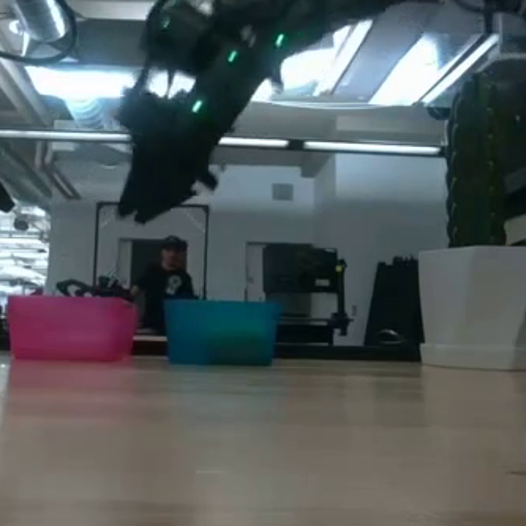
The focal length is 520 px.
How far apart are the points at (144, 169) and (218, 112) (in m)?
0.093
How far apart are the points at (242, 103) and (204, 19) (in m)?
0.102
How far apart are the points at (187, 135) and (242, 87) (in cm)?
7.2
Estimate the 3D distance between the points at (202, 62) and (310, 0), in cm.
12.0
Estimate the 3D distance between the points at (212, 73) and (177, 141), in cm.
9.5
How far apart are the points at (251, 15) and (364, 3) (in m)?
0.108
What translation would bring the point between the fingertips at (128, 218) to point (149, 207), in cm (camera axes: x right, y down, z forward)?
2.1, -1.5, 1.8
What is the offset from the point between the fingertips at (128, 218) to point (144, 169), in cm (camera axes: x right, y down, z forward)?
2.1, -4.5, -4.1
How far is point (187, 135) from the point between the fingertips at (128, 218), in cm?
11.0
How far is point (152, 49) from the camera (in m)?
0.552
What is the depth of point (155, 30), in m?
0.538
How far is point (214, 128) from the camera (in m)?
0.521
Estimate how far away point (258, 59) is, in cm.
50.6
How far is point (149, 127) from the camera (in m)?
0.456
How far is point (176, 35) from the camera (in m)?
0.528
